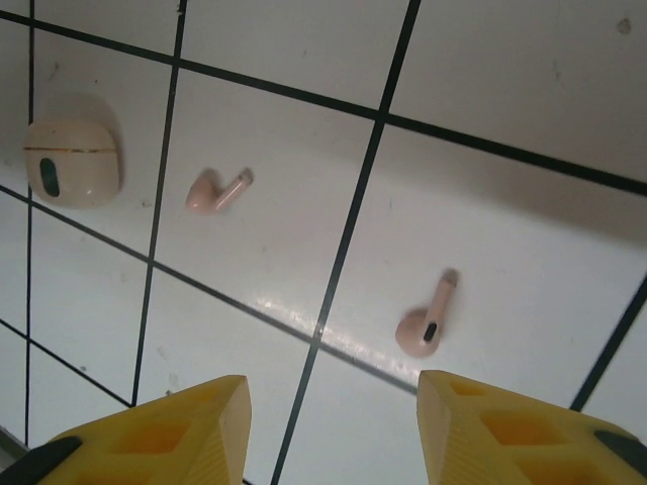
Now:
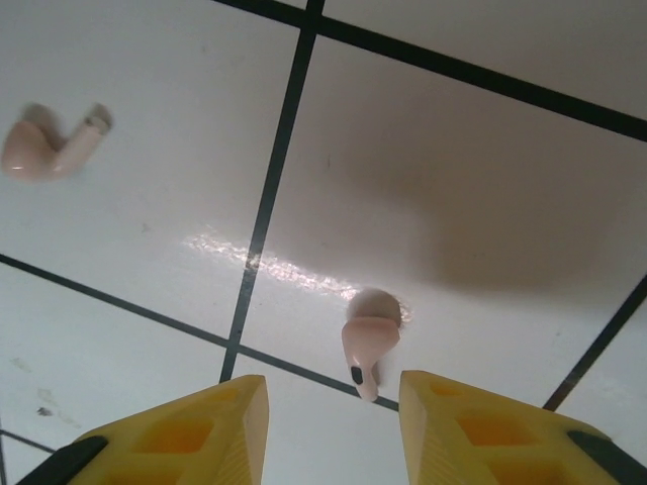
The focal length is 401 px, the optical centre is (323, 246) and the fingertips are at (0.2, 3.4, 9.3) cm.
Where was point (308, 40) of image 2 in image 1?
[379, 127]
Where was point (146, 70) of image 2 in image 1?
[278, 146]
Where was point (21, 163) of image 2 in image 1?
[197, 202]
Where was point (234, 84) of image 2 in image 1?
[331, 155]
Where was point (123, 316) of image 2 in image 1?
[241, 317]
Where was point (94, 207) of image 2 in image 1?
[234, 234]
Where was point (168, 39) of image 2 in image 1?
[293, 128]
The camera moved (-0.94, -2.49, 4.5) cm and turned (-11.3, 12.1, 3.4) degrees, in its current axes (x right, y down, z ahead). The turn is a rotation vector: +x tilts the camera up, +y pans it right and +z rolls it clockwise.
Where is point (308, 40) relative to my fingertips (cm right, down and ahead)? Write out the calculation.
Same point in image 1: (379, 127)
Lens distortion: small
Without the rotation = (379, 127) rotated by (11.3, -12.1, -3.4) degrees = (285, 34)
Disparity in x = 285 - 308 = -23 px
Pixels from centre = 285 - 323 = -38 px
Depth = (focal length * move right - pixels from centre * move ahead) / disparity = (401 * (-0.94) - (-38) * 4.5) / (-23) = (-376.94 - (-171)) / (-23) = -205.94 / (-23) = 9.0 cm
Right of the camera = (x - centre x) * depth / focal length = (308 - 323) * 9.0 / 401 = -0.3 cm
Down from the camera = (y - centre y) * depth / focal length = (40 - 246) * 9.0 / 401 = -4.6 cm
Offset = (right, down, depth) - fingertips = (-0.3, -4.6, 9.0) - (0.2, 3.4, 9.3) = (-0.5, -8.0, -0.3) cm
Between the fingers? no
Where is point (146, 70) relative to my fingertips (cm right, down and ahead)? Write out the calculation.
Same point in image 1: (278, 146)
Lens distortion: small, but there's too little parallax to triangulate reliably
Depth ~ 10.2 cm
Right of the camera = (x - centre x) * depth / focal length = (146 - 323) * 10.2 / 401 = -4.5 cm
Down from the camera = (y - centre y) * depth / focal length = (70 - 246) * 10.2 / 401 = -4.5 cm
Offset = (right, down, depth) - fingertips = (-4.5, -4.5, 10.2) - (0.2, 3.4, 9.3) = (-4.7, -7.9, 0.9) cm
Between the fingers? no
